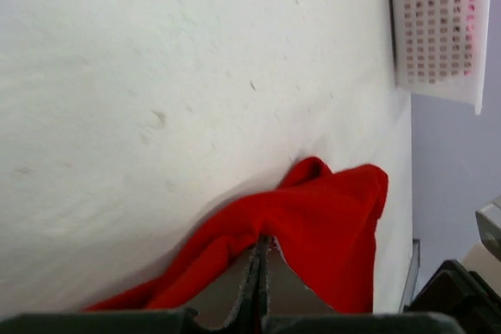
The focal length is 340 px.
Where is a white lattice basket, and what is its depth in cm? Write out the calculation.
Pixel: (441, 8)
Opposite edges: (395, 43), (485, 43)
Size in pixels = 485 - 395 = 90 px
Real size: about 10.4 cm
Depth = focal length * real size / size in pixels = 340 * 10.4 / 90 = 39.3 cm
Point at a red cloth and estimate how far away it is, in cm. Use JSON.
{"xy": [322, 215], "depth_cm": 17.3}
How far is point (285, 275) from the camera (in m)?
0.096
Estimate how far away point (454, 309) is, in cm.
19.7
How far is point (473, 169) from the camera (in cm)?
67.8
